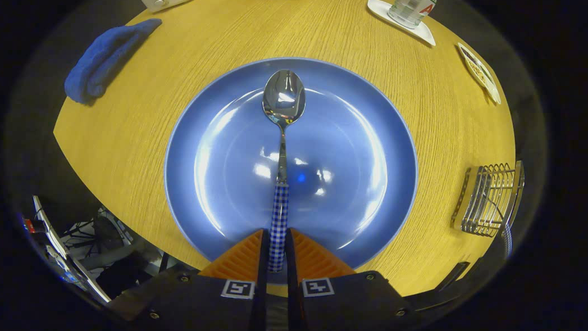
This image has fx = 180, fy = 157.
> how far away is the large blue plate located at (363, 119) from the camera in this shot
In millimeters, please.
154mm.
> Work out how much farther the surface at (274, 33) lies from the camera than the surface at (383, 105) does. In millimeters, please.
32mm.
> For this image, determine the depth of the spoon located at (282, 119). In millimeters, please.
145mm.
